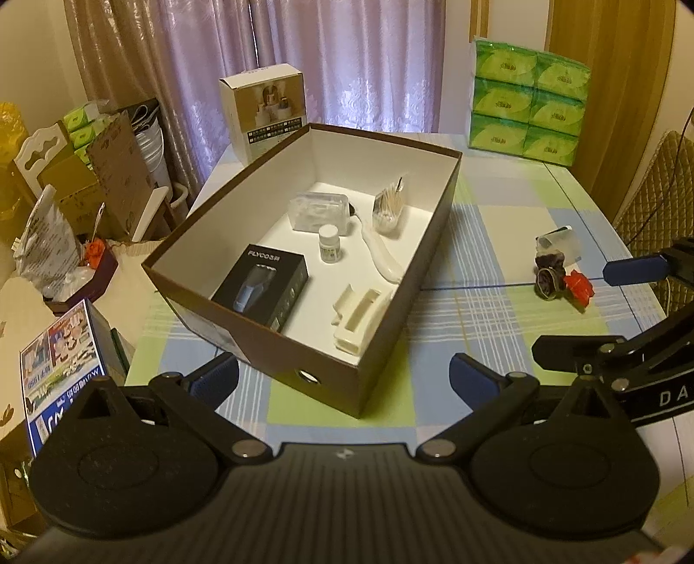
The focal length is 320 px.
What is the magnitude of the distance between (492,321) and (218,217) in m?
0.361

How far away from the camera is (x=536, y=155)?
611 mm

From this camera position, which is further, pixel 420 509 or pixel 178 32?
pixel 178 32

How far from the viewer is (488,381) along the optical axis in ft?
0.330

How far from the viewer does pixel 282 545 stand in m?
0.036

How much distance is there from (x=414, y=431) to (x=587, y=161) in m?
0.935

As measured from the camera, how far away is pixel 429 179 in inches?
18.07

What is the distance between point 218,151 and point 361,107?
2.546ft

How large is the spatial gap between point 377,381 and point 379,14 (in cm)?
145.3

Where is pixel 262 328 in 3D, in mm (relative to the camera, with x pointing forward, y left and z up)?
(234, 62, -38)

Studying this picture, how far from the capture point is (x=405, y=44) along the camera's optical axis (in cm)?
115.2

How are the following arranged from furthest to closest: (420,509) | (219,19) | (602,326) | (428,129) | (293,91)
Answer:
(428,129), (219,19), (293,91), (602,326), (420,509)

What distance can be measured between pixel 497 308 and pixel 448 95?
126.6 centimetres

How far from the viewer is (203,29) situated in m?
1.044

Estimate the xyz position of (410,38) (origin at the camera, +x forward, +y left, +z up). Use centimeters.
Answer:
(112.6, -28.9, 105.6)

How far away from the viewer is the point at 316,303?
39.5 centimetres

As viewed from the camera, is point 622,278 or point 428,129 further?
point 428,129

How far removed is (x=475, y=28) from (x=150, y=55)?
140.2cm

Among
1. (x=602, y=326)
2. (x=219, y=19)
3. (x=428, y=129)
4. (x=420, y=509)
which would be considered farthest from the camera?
(x=428, y=129)

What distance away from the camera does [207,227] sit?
0.362m

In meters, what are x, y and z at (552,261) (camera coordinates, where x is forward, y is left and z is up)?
(0.372, -0.280, 0.020)

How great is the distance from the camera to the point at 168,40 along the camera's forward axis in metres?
1.032

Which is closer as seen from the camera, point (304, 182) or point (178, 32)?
point (304, 182)
